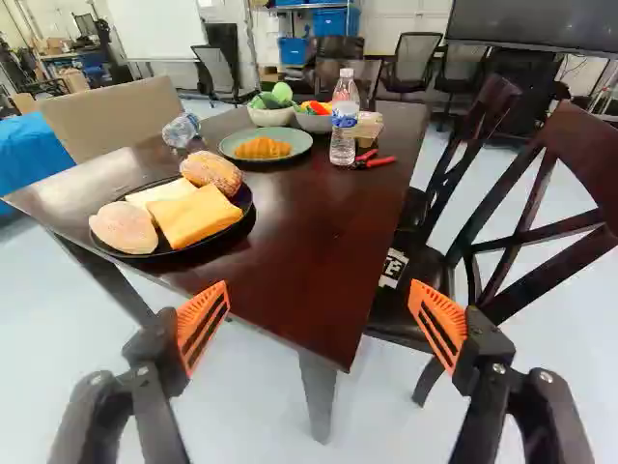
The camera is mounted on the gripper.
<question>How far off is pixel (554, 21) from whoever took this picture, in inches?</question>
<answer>79 inches</answer>
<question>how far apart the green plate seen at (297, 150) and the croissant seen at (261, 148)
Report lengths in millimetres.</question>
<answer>104 millimetres</answer>
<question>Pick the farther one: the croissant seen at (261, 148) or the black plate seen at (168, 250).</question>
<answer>the croissant</answer>
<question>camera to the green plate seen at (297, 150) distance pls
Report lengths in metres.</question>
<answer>0.63 metres</answer>
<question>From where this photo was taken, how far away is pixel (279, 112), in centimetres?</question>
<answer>74 centimetres</answer>
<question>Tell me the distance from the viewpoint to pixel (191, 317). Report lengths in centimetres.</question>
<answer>14 centimetres</answer>
